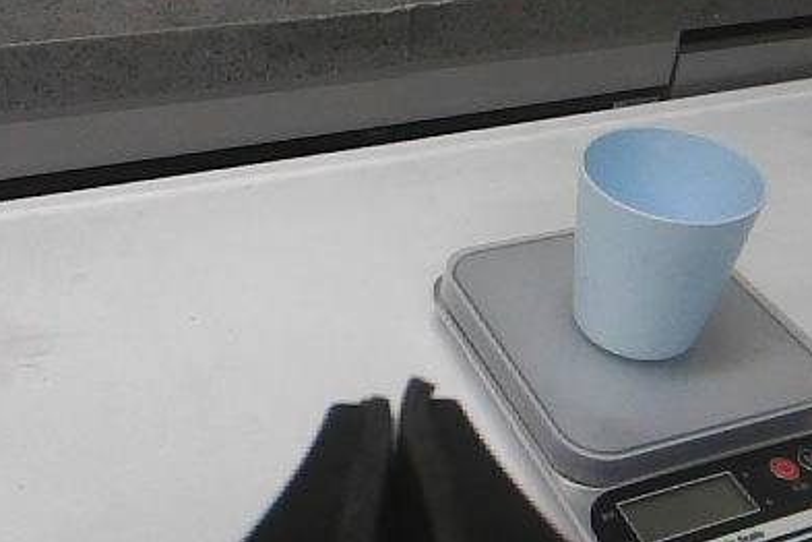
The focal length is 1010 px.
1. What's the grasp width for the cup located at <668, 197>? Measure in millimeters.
65 millimeters
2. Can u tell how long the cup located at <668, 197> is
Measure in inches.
4.0 inches
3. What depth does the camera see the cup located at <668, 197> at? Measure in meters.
0.459 meters
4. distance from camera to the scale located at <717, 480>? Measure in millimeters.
414 millimeters
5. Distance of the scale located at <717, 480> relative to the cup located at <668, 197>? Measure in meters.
0.125 meters
